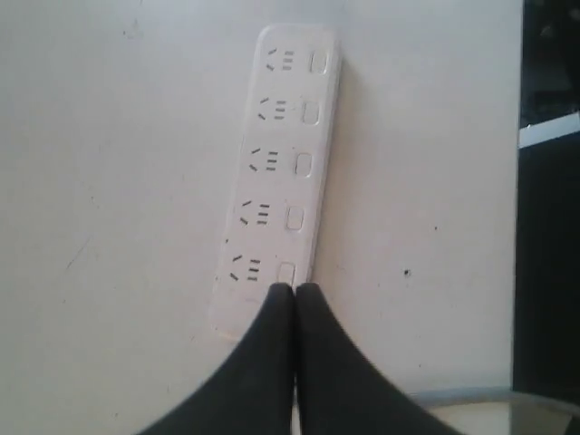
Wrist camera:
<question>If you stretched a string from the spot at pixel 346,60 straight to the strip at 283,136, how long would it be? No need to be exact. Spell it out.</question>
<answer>nine centimetres</answer>
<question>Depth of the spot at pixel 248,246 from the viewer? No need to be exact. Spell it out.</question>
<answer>thirty-four centimetres</answer>
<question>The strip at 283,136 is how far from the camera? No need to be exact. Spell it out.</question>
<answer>thirty-six centimetres</answer>
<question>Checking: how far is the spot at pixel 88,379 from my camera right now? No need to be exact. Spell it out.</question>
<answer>thirty-seven centimetres</answer>
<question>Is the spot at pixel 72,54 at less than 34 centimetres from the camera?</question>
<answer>no</answer>
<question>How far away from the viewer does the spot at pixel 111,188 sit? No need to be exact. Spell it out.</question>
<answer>forty-one centimetres</answer>
